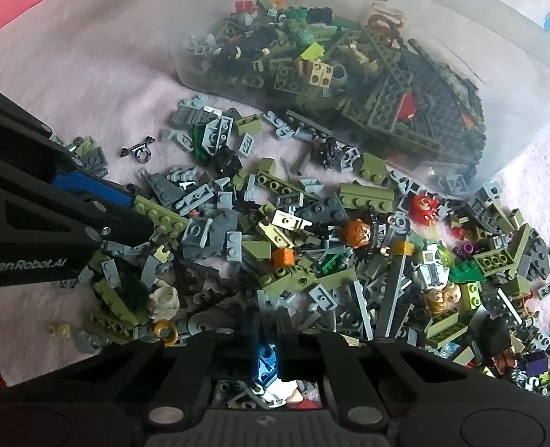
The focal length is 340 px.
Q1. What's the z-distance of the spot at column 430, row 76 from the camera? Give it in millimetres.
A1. 142 mm

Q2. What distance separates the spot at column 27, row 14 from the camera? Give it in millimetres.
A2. 327 mm

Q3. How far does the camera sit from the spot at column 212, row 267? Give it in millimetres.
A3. 185 mm

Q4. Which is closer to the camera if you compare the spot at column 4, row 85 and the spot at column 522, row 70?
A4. the spot at column 522, row 70

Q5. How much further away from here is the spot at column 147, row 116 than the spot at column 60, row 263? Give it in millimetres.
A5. 137 mm

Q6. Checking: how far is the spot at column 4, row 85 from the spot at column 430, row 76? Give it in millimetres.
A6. 394 mm

